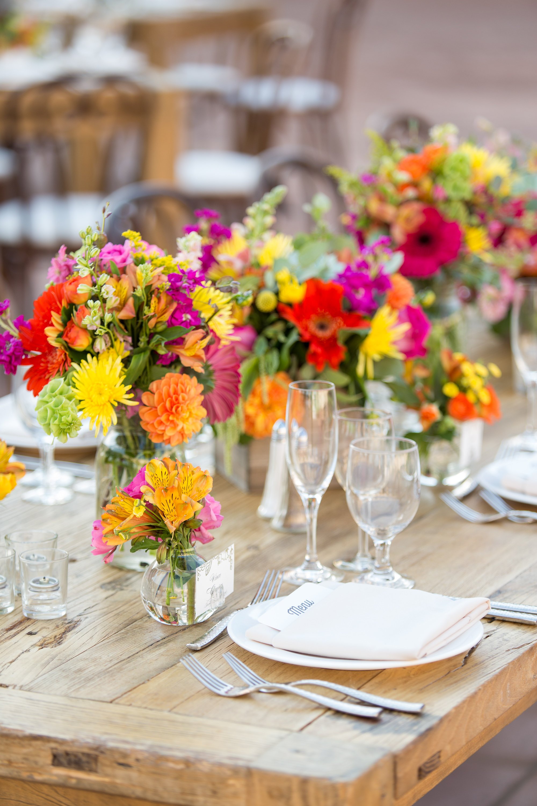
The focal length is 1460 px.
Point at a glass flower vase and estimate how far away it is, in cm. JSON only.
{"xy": [122, 471], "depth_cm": 171.1}
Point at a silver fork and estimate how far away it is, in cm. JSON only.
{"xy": [324, 684], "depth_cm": 141.3}
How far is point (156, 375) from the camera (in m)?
1.617
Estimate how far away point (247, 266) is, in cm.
198.5
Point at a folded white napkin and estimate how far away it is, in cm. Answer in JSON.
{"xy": [371, 624], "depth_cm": 148.0}
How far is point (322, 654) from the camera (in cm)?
145.2
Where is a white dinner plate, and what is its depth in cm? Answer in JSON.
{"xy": [322, 662], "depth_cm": 144.4}
